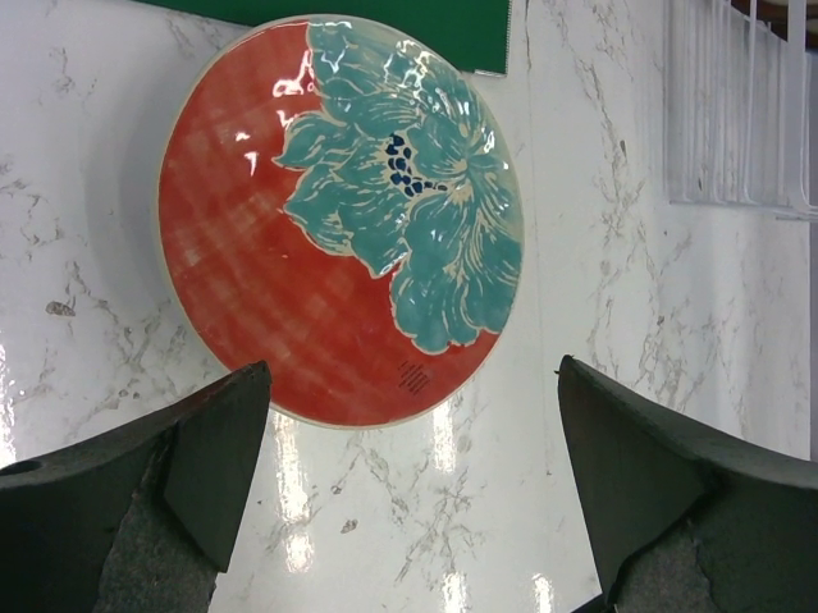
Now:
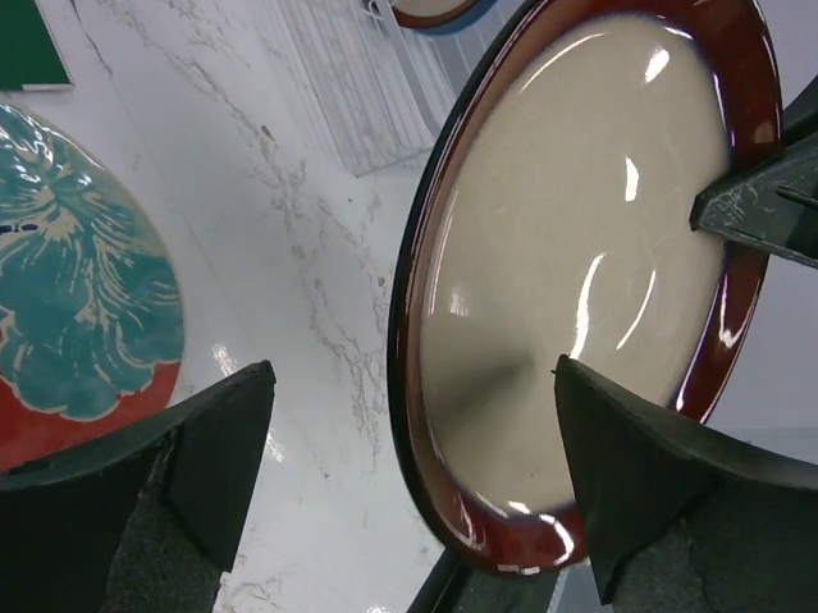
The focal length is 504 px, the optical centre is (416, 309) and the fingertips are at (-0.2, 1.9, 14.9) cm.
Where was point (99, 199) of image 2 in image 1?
[494, 179]
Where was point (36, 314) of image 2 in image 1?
[422, 257]
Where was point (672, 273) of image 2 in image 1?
out of view
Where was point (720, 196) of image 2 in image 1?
out of view
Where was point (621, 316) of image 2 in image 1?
out of view
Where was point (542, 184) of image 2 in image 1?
out of view
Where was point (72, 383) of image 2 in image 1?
[425, 319]
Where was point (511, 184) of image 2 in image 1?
out of view
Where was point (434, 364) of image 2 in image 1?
out of view
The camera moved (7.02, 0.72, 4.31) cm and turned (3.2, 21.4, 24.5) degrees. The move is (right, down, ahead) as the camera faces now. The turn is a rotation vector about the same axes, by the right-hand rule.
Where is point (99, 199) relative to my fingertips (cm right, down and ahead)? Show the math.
Same point in image 1: (494, 179)
Lens distortion: small
With the camera's turn undone = (494, 179) rotated by (-3.2, -21.4, -24.5) degrees = (252, 224)
Parallax in x = 252 − 99 = 153 px
Pixels from centre = 252 − 416 = -164 px
Depth = (focal length × move right − pixels from centre × move ahead) ÷ parallax = (504 × 7.02 − (-164) × 4.31) ÷ 153 = (3538.08 − (-706.84)) ÷ 153 = 4244.92 ÷ 153 = 27.7 cm
Right of the camera ≈ -17.7 cm
Down from the camera ≈ -6.2 cm
From the fingertips = (right, down, depth) − fingertips = (-17.7, -6.2, 27.7) − (-0.2, 1.9, 14.9) = (-17.5, -8.1, 12.8) cm
If I closed now, would that point be between the fingertips? no
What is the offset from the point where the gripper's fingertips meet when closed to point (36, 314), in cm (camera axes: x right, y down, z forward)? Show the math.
Same point in image 1: (422, 257)
Lens distortion: small
With the camera's turn undone = (422, 257) rotated by (-3.2, -21.4, -24.5) degrees = (213, 326)
Parallax in x = 213 − 36 = 177 px
Pixels from centre = 213 − 416 = -203 px
Depth = (focal length × move right − pixels from centre × move ahead) ÷ parallax = (504 × 7.02 − (-203) × 4.31) ÷ 177 = (3538.08 − (-874.93)) ÷ 177 = 4413.01 ÷ 177 = 24.9 cm
Right of the camera ≈ -19.1 cm
Down from the camera ≈ 0.3 cm
From the fingertips = (right, down, depth) − fingertips = (-19.1, 0.3, 24.9) − (-0.2, 1.9, 14.9) = (-18.9, -1.6, 10.0) cm
If I closed now, would that point be between the fingertips? no
